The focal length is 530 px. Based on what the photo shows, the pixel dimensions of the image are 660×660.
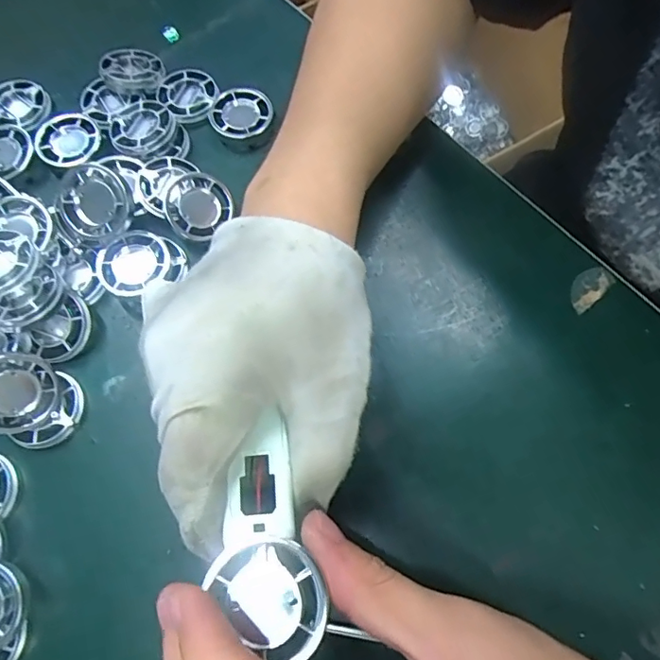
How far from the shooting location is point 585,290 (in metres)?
0.295

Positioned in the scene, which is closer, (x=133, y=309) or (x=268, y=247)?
(x=268, y=247)

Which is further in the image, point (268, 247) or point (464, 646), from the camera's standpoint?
point (268, 247)

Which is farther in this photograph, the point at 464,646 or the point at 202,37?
the point at 202,37

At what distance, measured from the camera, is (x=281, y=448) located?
18.9 centimetres

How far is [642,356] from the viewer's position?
0.282 metres

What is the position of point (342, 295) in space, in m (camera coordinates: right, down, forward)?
(0.005, -0.013, 0.199)

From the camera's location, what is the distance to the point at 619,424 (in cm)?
26.9

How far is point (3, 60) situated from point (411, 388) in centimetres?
39.5

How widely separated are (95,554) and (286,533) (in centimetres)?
13.5

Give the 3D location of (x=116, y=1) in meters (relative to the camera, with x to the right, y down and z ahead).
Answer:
(-0.153, -0.236, 0.384)

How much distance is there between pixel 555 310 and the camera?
0.958 ft

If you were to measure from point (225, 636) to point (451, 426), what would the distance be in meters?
0.167

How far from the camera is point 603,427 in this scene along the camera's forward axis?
269mm

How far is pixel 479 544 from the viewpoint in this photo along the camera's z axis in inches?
9.74

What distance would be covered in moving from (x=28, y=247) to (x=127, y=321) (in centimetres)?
6.0

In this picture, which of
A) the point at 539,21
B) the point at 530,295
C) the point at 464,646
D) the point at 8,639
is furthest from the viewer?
the point at 539,21

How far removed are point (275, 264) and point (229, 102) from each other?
0.189 meters

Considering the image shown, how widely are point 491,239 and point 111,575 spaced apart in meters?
0.269

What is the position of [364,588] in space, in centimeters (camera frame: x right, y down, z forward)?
(1.0, 7.8, 16.1)

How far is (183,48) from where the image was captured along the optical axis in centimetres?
36.8

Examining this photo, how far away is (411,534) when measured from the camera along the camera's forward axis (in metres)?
0.249

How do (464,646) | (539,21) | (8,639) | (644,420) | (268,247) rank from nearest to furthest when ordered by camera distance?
1. (464,646)
2. (268,247)
3. (8,639)
4. (644,420)
5. (539,21)
